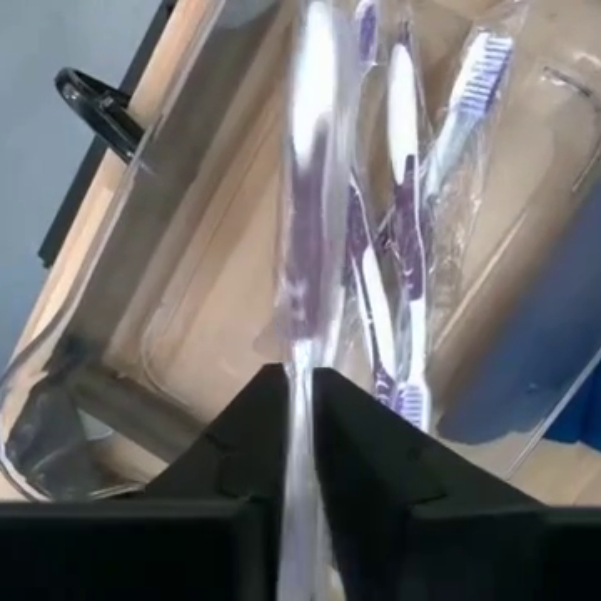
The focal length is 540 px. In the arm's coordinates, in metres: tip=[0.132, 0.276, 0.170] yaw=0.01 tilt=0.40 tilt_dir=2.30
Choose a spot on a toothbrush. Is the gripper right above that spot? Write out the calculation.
Toothbrush: pixel (364, 272)
Spot straight below the gripper: (360, 335)
Error right in the image ~ 0.002 m
Error up in the image ~ 0.027 m
Image right, in the arm's axes = (cos(yaw), sin(yaw)) = (cos(0.01), sin(0.01)) = (1.000, 0.010)
Image up, in the arm's axes = (-sin(yaw), cos(yaw)) = (-0.010, 1.000)
Move = error right * image right + error up * image up = 0.002 * (1.000, 0.010) + 0.027 * (-0.010, 1.000) = (0.002, 0.027) m
Target = tip + move = (0.132, 0.276) + (0.002, 0.027) = (0.134, 0.303) m
Distance to move = sqrt(0.002**2 + 0.027**2) = 0.027 m
Lined up (within 0.02 m)? 0.027 >= 0.02, so no
